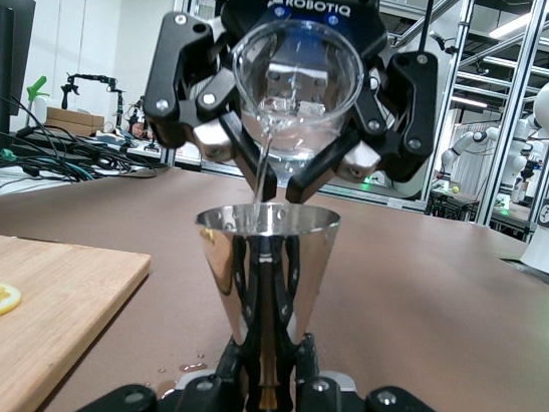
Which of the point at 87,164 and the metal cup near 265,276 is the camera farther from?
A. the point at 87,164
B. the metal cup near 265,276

A

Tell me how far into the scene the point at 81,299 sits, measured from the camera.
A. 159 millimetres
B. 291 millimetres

B

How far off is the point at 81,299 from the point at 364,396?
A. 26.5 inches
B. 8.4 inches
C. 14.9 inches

B

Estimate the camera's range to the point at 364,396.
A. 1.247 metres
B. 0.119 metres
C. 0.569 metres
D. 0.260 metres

D

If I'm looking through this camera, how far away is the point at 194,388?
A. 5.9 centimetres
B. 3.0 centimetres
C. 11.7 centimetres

C

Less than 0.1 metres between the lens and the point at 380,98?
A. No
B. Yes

A

